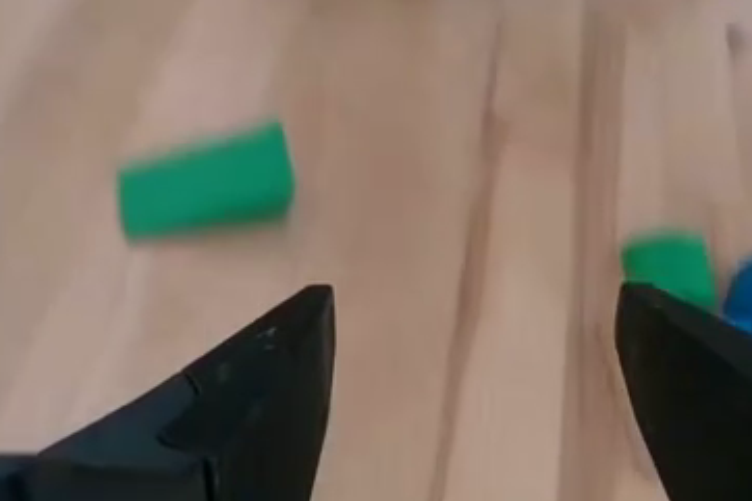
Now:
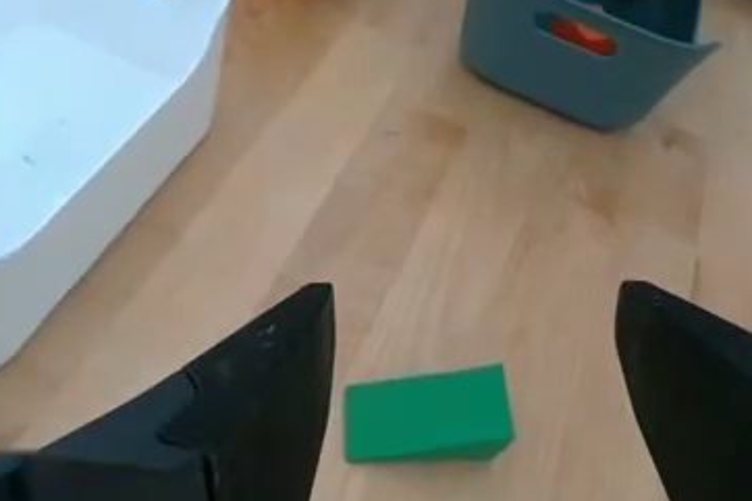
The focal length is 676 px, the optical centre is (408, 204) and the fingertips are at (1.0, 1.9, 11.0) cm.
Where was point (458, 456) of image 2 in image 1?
[247, 216]
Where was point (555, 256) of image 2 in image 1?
[348, 19]
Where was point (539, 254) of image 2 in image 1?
[330, 18]
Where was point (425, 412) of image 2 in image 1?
[204, 177]
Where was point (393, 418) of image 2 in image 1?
[173, 193]
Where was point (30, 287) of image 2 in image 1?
out of view
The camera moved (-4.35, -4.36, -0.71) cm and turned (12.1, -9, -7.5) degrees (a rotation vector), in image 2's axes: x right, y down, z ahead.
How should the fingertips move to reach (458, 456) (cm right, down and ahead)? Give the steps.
Match in image 1: (247, 216)
Lens distortion: small
With the camera's turn undone = (247, 216) rotated by (-12.1, 9, 7.5) degrees = (344, 345)
Parallax in x = 344 - 458 = -114 px
Pixels from centre = 344 - 408 = -64 px
Depth = (focal length × move right - pixels from centre × move ahead) / parallax = (676 × (-4.35) - (-64) × (-0.71)) / (-114) = (-2940.6 - 45.44) / (-114) = -2986.04 / (-114) = 26.2 cm
Right of the camera = (x - centre x) × depth / focal length = (458 - 408) × 26.2 / 676 = 1.9 cm
Down from the camera = (y - centre y) × depth / focal length = (456 - 204) × 26.2 / 676 = 9.8 cm
Offset = (right, down, depth) - fingertips = (1.9, 9.8, 26.2) - (1.0, 1.9, 11.0) = (0.9, 7.9, 15.2) cm
Between the fingers? no
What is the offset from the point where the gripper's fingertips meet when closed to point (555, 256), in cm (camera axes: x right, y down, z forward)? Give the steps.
Match in image 1: (348, 19)
Lens distortion: small
With the camera's turn undone = (348, 19) rotated by (-12.1, 9, 7.5) degrees = (469, 167)
Parallax in y = 167 - 256 = -89 px
Pixels from centre = 167 - 204 = -37 px
Depth = (focal length × move down - pixels from centre × move ahead) / parallax = (676 × (-4.36) - (-37) × (-0.71)) / (-89) = (-2947.36 - 26.27) / (-89) = -2973.63 / (-89) = 33.4 cm
Right of the camera = (x - centre x) × depth / focal length = (555 - 408) × 33.4 / 676 = 7.3 cm
Down from the camera = (y - centre y) × depth / focal length = (256 - 204) × 33.4 / 676 = 2.6 cm
Offset = (right, down, depth) - fingertips = (7.3, 2.6, 33.4) - (1.0, 1.9, 11.0) = (6.3, 0.7, 22.4) cm
Between the fingers? no
